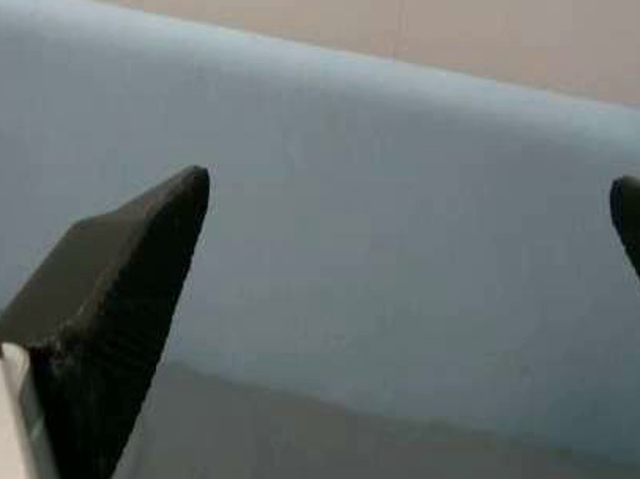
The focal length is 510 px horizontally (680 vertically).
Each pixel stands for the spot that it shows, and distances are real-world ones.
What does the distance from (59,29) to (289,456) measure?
0.337 m

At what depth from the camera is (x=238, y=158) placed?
0.433 m

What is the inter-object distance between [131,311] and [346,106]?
33.5cm

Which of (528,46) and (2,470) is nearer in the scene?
(2,470)

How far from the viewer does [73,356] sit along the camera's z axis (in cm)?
7.9

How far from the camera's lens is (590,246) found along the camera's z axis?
0.401m

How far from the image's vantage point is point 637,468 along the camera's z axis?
1.533 ft

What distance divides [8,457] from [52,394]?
0.014 meters

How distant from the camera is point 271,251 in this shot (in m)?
0.454

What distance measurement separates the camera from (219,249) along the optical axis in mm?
468

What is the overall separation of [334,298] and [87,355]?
0.381 meters

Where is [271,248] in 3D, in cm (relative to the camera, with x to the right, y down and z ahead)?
(-4.1, 0.5, 45.4)

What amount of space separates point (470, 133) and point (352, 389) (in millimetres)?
214

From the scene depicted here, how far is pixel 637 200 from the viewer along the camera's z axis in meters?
0.108

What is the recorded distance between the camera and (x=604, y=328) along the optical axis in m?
0.419

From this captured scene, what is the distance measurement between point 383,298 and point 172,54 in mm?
236

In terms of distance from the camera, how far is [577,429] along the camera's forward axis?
46.6cm

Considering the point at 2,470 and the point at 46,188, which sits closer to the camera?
the point at 2,470

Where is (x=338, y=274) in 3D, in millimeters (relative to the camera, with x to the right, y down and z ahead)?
(17, 23, 450)

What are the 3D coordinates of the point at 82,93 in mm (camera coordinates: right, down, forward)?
(-199, -93, 443)

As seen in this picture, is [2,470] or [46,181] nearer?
[2,470]
